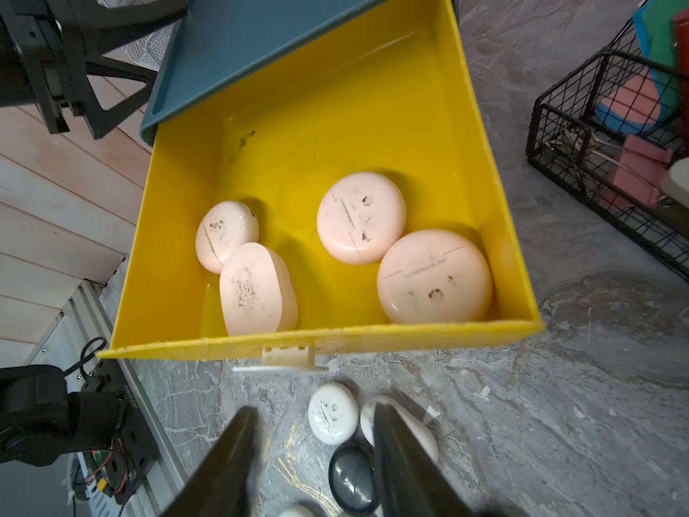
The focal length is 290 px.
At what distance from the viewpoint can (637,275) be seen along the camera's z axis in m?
0.248

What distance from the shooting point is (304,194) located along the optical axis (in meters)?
0.200

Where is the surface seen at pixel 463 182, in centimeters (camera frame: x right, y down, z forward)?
(6.4, -3.9, 16.5)

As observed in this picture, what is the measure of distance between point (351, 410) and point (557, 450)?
0.155 meters

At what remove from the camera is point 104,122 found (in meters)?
0.224

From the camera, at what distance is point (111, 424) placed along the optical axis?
1.148 feet

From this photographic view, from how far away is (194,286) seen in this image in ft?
0.640

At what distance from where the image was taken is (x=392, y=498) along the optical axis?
2.96 inches

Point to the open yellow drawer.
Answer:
(325, 337)

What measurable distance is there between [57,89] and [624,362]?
1.411 ft

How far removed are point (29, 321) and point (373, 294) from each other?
27.12 inches

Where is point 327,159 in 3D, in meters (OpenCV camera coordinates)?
(-0.013, -0.065, 0.201)

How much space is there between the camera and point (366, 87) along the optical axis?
0.205 metres

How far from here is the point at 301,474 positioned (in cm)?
28.2

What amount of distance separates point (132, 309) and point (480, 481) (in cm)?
27.4

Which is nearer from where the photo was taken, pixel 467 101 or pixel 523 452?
pixel 467 101

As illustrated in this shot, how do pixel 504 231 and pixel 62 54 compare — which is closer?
pixel 504 231

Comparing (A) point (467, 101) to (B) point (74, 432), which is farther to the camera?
(B) point (74, 432)
